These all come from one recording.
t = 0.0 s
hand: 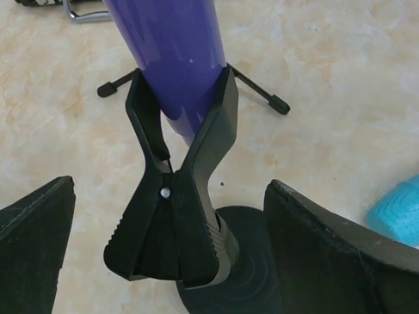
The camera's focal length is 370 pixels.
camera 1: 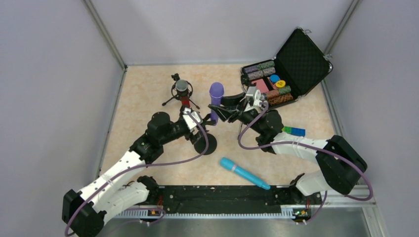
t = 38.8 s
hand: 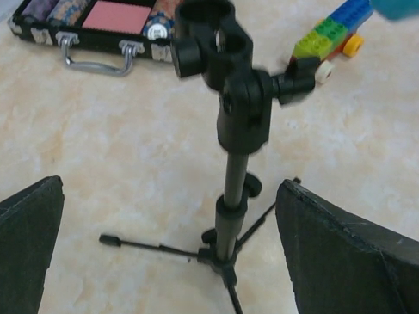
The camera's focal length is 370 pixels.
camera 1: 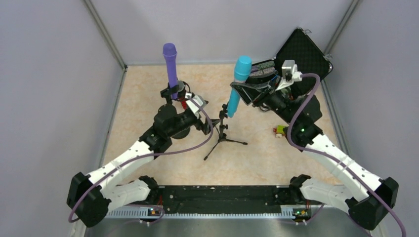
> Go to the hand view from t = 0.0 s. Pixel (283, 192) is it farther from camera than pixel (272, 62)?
No
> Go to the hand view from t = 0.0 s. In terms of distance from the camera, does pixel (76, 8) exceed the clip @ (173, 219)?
Yes
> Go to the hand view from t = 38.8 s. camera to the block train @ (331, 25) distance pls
473 millimetres
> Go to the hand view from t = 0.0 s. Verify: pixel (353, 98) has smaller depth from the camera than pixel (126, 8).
No
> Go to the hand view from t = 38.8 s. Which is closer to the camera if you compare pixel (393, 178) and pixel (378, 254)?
Pixel (378, 254)
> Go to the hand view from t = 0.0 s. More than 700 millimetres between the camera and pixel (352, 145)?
No
